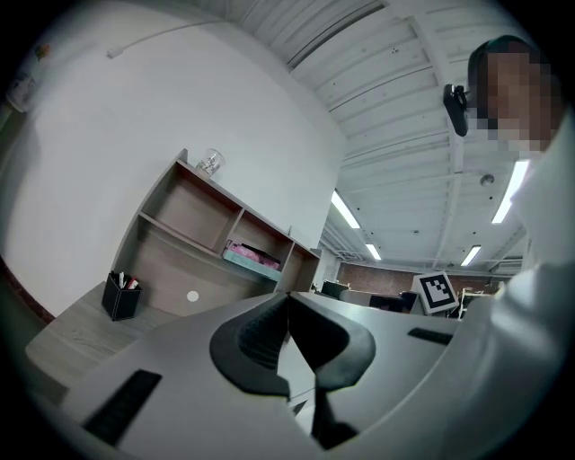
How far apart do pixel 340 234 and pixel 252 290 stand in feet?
12.891

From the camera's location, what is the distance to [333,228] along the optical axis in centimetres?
389.5

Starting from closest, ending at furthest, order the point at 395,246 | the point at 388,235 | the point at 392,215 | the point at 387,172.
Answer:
the point at 387,172
the point at 392,215
the point at 388,235
the point at 395,246

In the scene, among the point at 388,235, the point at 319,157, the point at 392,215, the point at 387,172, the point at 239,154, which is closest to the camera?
the point at 239,154

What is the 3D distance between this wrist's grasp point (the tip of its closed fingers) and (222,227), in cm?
56.3

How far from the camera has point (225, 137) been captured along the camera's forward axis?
0.577 metres

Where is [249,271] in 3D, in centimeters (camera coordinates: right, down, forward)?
(-18.9, 22.4, 66.6)

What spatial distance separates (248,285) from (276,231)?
320 mm

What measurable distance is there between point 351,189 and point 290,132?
6.246 ft

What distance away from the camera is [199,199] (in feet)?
1.704

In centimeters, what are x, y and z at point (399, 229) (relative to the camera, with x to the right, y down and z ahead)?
(270.9, 3.1, 269.2)

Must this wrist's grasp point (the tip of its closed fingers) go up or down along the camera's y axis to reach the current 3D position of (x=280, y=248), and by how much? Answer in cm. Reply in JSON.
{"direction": "down", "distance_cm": 5.7}

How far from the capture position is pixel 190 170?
0.388m

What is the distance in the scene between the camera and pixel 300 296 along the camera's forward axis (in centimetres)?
9.8

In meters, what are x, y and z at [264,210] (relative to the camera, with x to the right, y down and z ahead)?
(-0.118, -0.096, 0.730)

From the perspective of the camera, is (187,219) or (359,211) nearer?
(187,219)

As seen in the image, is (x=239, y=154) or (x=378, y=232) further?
(x=378, y=232)

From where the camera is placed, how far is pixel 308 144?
98.7 centimetres

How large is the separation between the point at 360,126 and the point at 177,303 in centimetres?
226.8

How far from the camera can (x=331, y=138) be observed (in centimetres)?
122.7

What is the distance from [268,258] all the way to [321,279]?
501.5 centimetres

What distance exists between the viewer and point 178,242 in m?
0.461

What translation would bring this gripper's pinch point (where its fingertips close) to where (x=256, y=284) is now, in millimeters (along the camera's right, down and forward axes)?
(-167, 250, 581)

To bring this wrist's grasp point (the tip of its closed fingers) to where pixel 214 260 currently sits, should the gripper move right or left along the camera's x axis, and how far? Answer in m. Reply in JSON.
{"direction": "left", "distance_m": 0.329}

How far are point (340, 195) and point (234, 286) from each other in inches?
78.15

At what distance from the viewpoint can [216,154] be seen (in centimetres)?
45.2

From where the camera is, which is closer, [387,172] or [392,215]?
[387,172]
